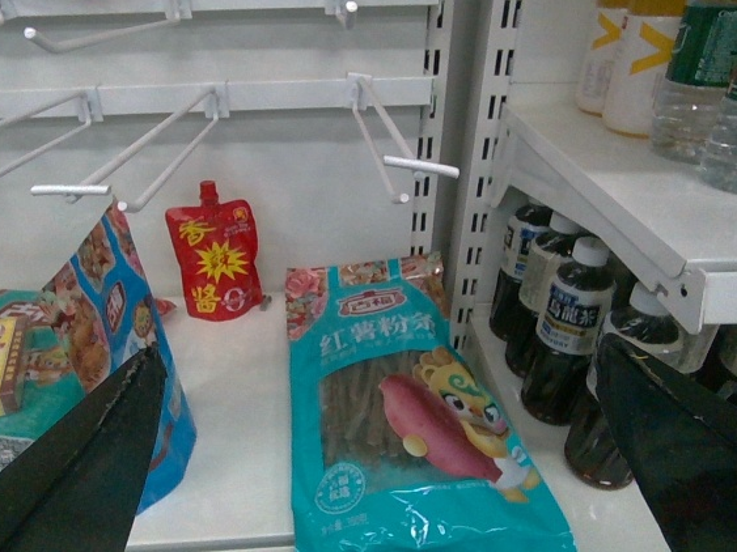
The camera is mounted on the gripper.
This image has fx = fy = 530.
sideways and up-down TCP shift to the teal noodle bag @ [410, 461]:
Right 6 centimeters, then down 28 centimeters.
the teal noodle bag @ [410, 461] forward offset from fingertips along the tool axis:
20 centimeters.
